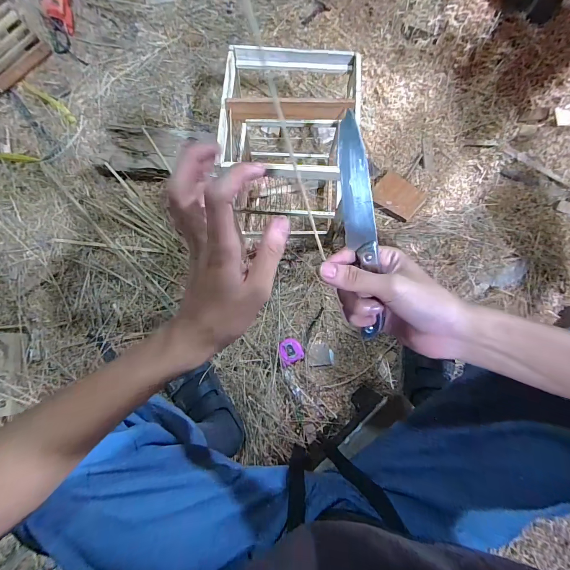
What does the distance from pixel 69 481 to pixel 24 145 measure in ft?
3.223

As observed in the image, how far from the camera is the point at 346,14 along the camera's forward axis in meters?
0.892

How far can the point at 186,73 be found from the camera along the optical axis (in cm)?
88.8

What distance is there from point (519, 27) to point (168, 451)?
1174mm

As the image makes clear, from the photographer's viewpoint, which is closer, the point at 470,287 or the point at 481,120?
the point at 470,287

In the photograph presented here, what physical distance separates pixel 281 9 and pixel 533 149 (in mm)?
806

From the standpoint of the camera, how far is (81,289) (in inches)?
31.21

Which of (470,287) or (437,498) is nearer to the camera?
(437,498)

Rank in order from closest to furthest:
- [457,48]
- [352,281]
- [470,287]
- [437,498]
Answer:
[352,281]
[437,498]
[470,287]
[457,48]

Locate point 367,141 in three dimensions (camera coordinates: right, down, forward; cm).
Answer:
(23.0, -39.9, 87.1)

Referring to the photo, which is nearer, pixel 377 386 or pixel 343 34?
pixel 377 386

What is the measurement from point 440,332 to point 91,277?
0.823m

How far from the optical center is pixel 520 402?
1.764 feet

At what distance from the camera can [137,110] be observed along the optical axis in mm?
884

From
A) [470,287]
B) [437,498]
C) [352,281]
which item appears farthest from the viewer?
[470,287]

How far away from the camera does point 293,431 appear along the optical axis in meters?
0.713

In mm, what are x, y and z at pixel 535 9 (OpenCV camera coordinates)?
(614, -675, 770)

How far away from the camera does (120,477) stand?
11.91 inches

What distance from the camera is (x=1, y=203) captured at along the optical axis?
841 millimetres

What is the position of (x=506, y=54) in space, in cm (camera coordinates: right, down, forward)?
(57.1, -59.2, 80.7)

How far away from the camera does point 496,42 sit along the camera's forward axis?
0.804 metres

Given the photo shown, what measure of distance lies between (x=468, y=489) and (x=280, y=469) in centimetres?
26.8

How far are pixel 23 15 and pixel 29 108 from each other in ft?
1.070
